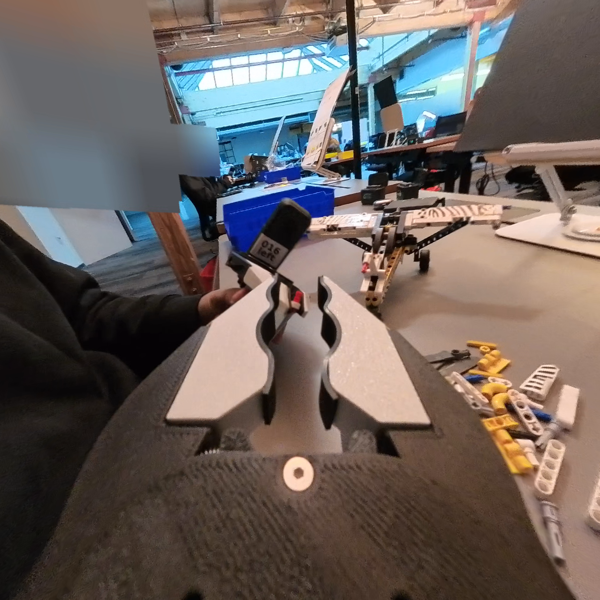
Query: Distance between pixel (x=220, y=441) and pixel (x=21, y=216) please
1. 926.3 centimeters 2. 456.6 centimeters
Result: 2
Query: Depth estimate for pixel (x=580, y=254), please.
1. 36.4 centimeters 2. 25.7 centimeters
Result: 1
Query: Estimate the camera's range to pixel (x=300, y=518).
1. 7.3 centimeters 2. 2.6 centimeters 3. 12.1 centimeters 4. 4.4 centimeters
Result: 4
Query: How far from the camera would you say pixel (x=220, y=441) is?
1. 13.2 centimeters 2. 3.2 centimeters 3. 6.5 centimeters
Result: 3
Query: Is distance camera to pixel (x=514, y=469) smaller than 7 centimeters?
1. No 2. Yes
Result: 1
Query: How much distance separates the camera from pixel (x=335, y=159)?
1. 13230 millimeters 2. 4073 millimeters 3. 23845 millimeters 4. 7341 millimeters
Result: 2
